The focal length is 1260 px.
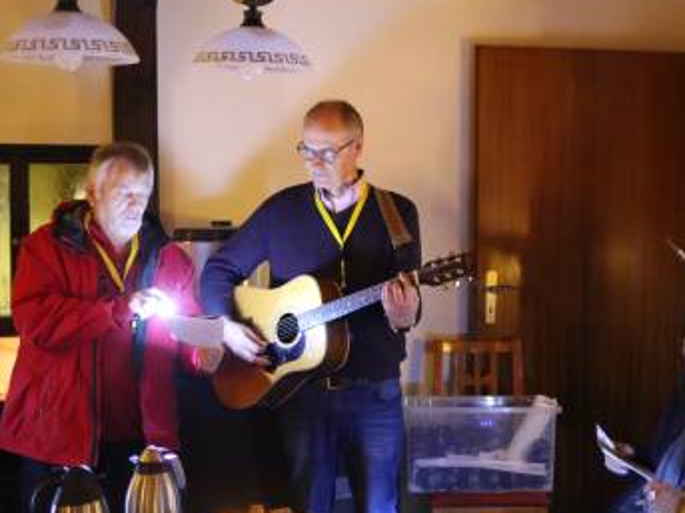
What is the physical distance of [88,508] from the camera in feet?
7.98

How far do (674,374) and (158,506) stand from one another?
9.69 feet

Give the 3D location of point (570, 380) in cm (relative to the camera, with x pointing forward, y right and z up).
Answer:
(485, 88, -48)

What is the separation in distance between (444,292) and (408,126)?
2.14ft

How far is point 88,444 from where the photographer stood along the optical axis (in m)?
3.08

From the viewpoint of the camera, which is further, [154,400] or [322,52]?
[322,52]

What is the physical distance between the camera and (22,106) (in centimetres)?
443

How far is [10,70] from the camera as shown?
4420mm

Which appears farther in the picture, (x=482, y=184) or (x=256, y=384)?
(x=482, y=184)

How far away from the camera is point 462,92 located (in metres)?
4.87

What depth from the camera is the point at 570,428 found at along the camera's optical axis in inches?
193

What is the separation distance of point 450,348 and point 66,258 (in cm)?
188

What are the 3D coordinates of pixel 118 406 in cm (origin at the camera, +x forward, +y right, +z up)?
(314, -55, -37)

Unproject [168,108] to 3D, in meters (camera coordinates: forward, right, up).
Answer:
(4.57, -0.62, 0.53)

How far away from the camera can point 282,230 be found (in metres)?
3.46

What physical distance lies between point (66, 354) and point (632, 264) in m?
2.55

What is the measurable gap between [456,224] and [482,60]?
2.10 feet

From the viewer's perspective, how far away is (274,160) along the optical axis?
4.68 meters

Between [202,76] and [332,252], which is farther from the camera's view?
[202,76]

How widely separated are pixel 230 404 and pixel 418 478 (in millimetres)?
897

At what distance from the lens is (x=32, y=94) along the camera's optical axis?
14.6ft
